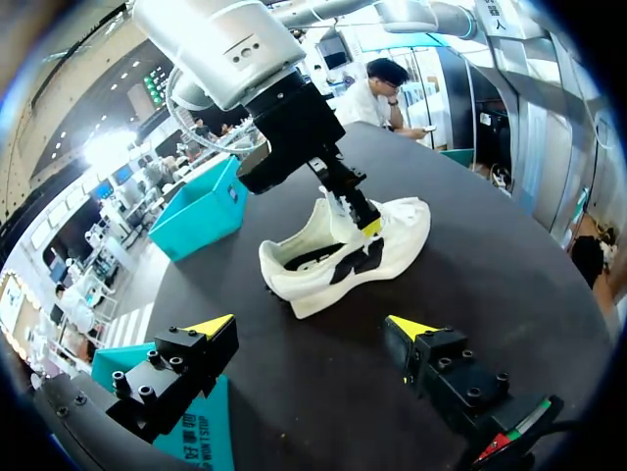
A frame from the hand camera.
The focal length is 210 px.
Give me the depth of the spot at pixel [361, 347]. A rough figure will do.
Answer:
About 24 cm
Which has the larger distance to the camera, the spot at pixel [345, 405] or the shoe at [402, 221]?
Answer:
The shoe at [402, 221]
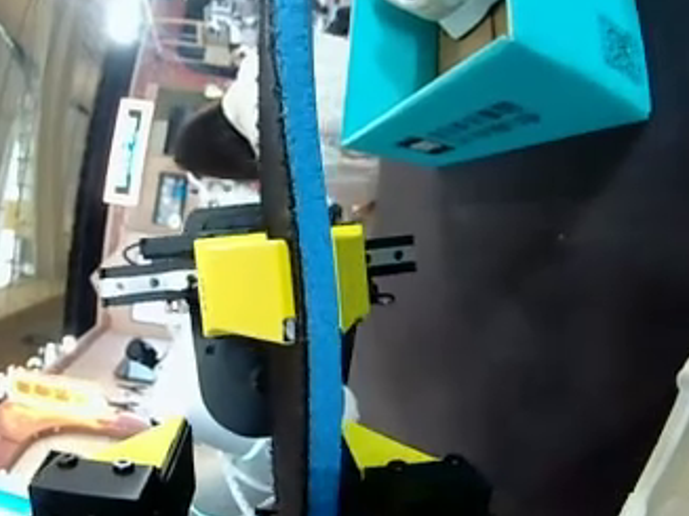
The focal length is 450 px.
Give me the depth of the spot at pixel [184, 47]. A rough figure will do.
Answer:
About 530 cm
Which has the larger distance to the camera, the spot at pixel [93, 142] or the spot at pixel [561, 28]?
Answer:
The spot at pixel [93, 142]
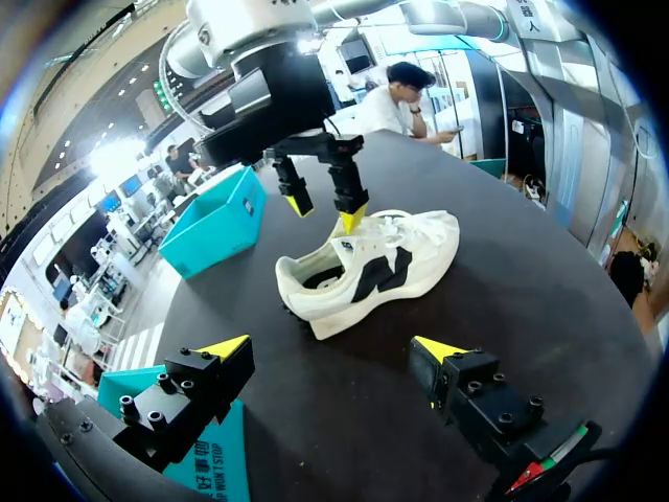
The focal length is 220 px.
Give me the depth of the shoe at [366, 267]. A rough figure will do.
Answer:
About 26 cm
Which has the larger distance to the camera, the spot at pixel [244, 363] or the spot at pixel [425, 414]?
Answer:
The spot at pixel [425, 414]
